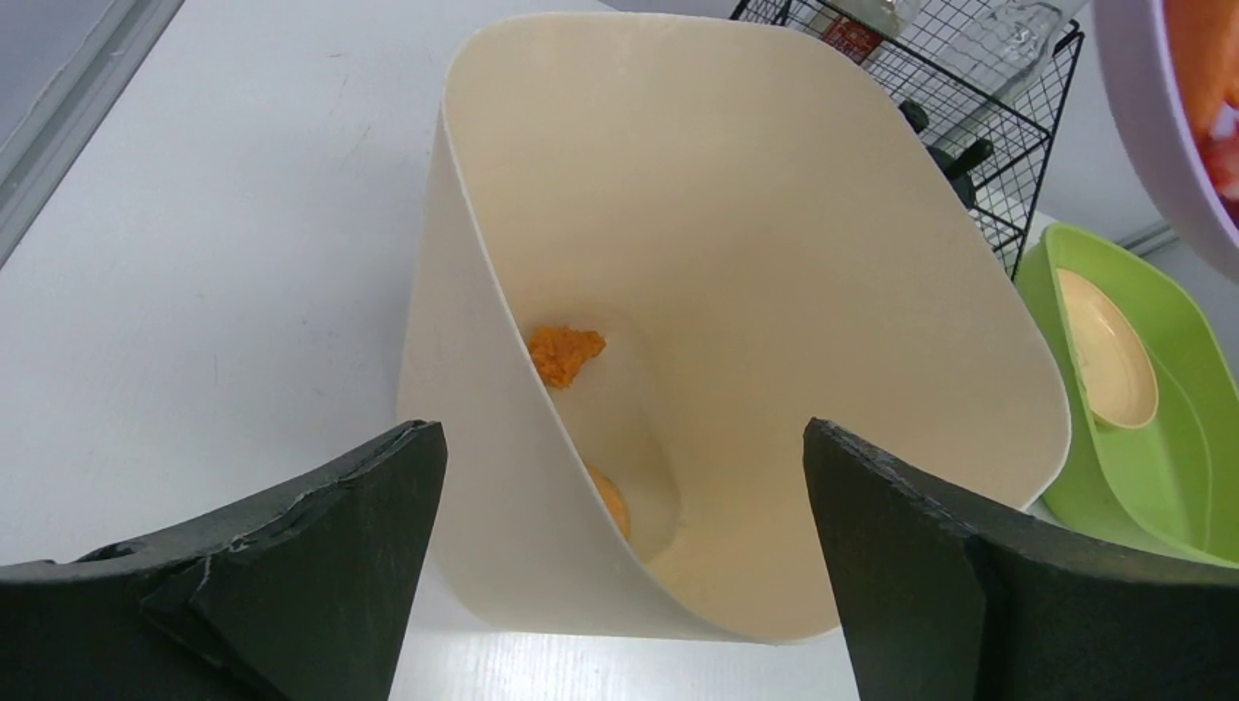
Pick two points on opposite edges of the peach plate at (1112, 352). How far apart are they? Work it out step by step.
True size: about 19.0 cm
Opposite edges: (1083, 276), (1133, 429)
Size in pixels = sqrt((1133 - 1083)^2 + (429 - 276)^2) = 161 px
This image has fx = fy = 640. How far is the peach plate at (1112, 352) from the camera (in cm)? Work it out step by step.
Distance from the camera = focal length * true size / size in pixels = 640 * 19.0 / 161 = 75.5 cm
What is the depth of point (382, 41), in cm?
52.1
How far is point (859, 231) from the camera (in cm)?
30.3
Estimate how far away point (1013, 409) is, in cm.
24.8
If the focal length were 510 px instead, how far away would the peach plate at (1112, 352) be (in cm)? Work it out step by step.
Distance from the camera = focal length * true size / size in pixels = 510 * 19.0 / 161 = 60.2 cm
